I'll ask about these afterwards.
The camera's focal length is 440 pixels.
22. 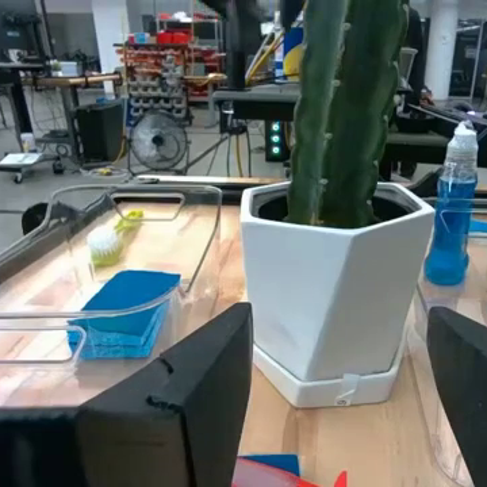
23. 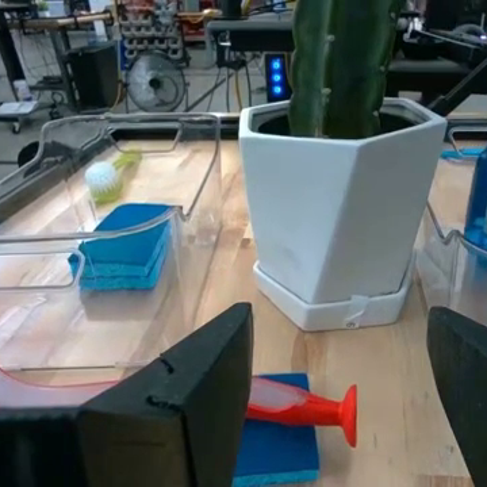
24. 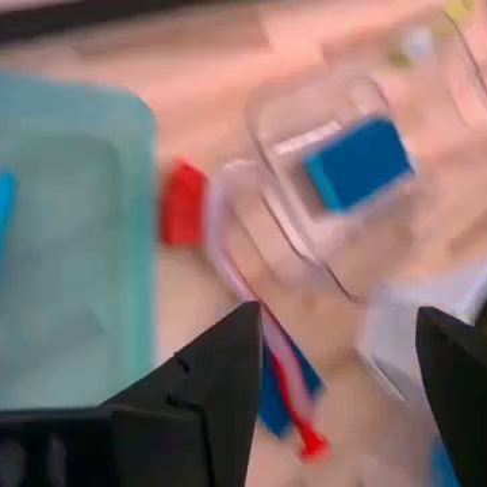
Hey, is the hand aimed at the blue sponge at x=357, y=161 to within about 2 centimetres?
no
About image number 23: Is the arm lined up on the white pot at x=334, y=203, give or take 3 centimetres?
yes
